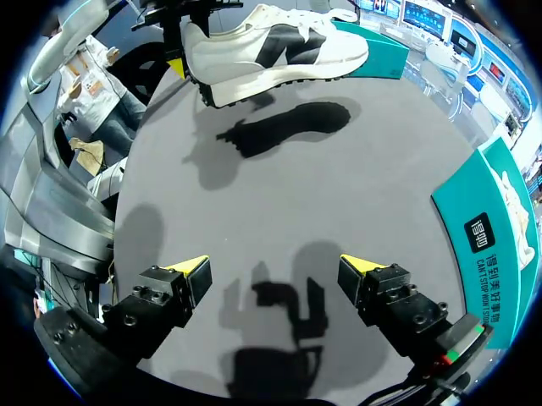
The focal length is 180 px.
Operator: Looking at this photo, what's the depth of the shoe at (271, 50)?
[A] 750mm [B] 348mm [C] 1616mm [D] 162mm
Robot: D
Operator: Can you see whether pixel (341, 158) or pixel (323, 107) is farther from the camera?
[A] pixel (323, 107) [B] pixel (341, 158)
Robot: A
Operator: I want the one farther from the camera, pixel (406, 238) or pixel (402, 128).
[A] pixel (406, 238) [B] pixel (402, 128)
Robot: B
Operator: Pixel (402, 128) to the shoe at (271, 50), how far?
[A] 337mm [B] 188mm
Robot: A
